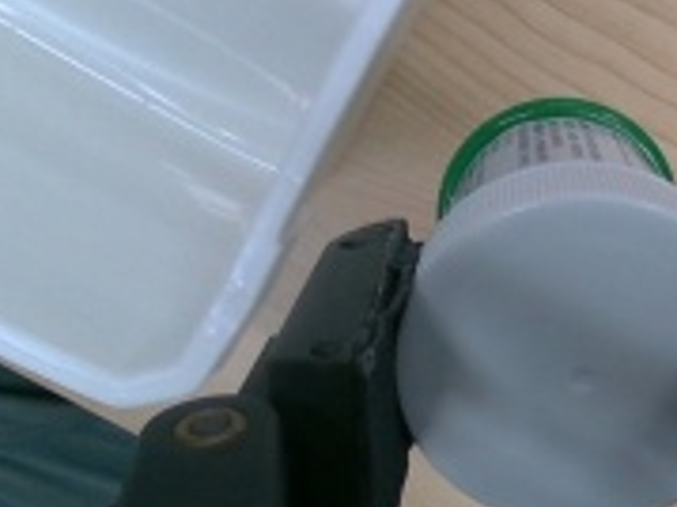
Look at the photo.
<question>Estimate the distance from the camera to the small jar near [580, 338]. (Unit: mm) No need to be exact. Spell it out.</question>
<answer>eighty-two millimetres</answer>
<question>In this picture, how far from the camera is point [474, 69], in mm? No need to be exact. Spell it out.</question>
<answer>two hundred sixty-seven millimetres</answer>
<question>In the actual world, the small jar near [580, 338] is how far from point [474, 69], in mm? No need to be exact. Spell it out.</question>
<answer>one hundred ninety-nine millimetres</answer>
<question>How big is the depth gap between point [561, 20] and point [607, 402], in mm? No need to be exact. Spell it out.</question>
<answer>one hundred seventy-two millimetres</answer>
<question>Which is at less depth: point [240, 421] or point [531, 17]?</question>
<answer>point [240, 421]</answer>
<question>Estimate how far from the lens point [459, 357] is. (Unit: mm) No need to be exact. Spell it out.</question>
<answer>eighty-five millimetres</answer>
